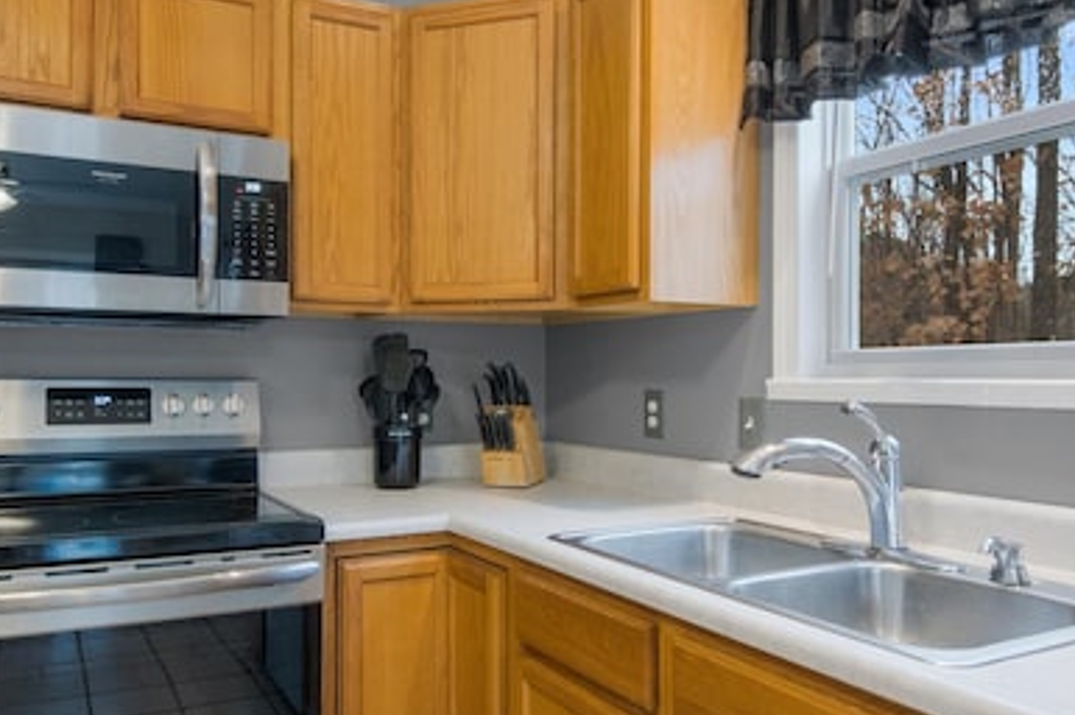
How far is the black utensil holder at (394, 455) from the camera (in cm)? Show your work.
Endpoints: (397, 422), (397, 489)
Actual size ≈ 18.8 cm
Apparent size = 489 − 422 = 67 px
Focal length ≈ 880 px
Distance = focal length × actual size ÷ apparent size = 880 × 18.8 ÷ 67 = 246.9 cm
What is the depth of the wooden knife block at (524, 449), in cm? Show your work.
Endpoints: (514, 405), (514, 488)
Actual size ≈ 23.6 cm
Apparent size = 488 − 405 = 83 px
Distance = focal length × actual size ÷ apparent size = 880 × 23.6 ÷ 83 = 250.2 cm
